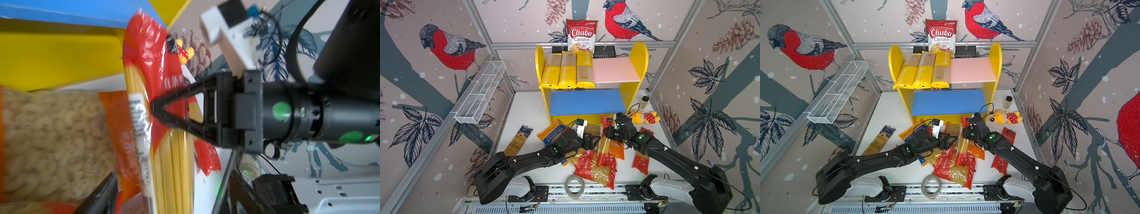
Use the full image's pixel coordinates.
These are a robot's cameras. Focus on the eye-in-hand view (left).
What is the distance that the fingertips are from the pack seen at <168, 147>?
7.2 centimetres
